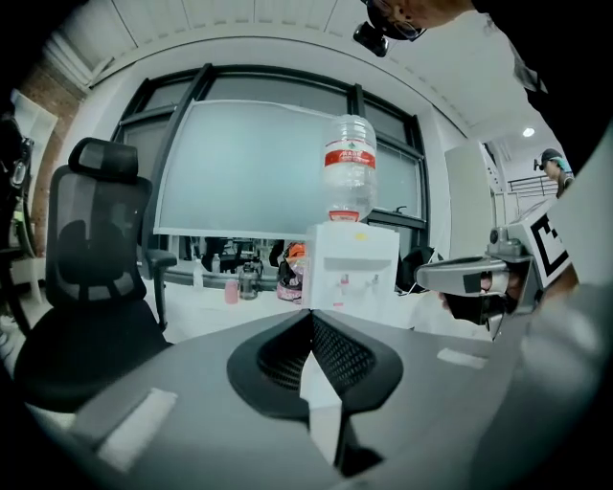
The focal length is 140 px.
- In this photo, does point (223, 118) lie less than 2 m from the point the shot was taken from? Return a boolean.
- True
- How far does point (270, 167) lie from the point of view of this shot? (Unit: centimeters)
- It's about 100.0 cm away.
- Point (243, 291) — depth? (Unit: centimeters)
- Around 81.1 cm.
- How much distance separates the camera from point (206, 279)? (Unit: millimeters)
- Estimated at 904 mm.
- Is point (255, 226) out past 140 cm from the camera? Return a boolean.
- False
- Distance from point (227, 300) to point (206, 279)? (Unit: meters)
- Somewhere around 0.340 m.
